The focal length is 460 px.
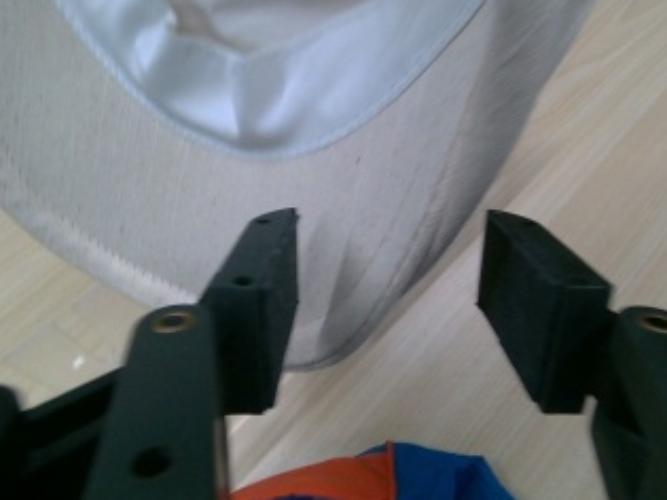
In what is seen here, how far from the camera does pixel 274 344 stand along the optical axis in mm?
88

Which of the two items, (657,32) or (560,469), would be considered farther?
(657,32)

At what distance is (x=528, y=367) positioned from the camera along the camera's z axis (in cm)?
8.6

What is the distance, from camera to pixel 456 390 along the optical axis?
0.723 ft

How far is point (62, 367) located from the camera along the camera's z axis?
0.981ft

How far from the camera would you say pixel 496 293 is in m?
0.100

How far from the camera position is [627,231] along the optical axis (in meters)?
0.244

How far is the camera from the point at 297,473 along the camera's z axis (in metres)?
0.182

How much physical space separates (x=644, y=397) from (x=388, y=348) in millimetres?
187

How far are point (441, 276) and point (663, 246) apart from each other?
0.118 m

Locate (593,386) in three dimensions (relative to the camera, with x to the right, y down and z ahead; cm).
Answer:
(4.7, 2.4, 7.9)

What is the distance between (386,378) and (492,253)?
0.480ft

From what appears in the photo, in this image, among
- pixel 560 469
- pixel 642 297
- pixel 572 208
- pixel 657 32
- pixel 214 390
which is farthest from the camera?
pixel 657 32

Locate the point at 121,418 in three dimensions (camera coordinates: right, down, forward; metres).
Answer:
(-0.026, 0.020, 0.057)

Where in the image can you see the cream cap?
[263,206]

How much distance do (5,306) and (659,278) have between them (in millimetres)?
427

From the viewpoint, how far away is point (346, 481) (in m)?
0.176

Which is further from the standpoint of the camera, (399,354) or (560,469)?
(399,354)
